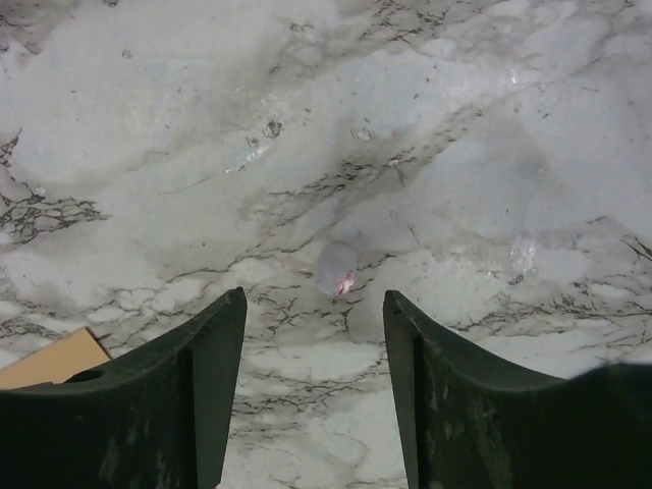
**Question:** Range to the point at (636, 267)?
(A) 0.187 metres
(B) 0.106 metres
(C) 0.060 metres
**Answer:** (A) 0.187 metres

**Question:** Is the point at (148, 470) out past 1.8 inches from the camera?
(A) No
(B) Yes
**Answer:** (B) Yes

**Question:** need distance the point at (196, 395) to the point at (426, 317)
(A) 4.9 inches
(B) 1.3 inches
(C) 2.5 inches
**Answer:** (C) 2.5 inches

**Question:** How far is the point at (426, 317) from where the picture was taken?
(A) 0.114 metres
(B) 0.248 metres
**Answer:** (A) 0.114 metres

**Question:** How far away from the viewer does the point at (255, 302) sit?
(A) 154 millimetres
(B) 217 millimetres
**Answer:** (B) 217 millimetres

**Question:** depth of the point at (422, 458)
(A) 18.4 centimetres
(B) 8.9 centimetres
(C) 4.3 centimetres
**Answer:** (B) 8.9 centimetres

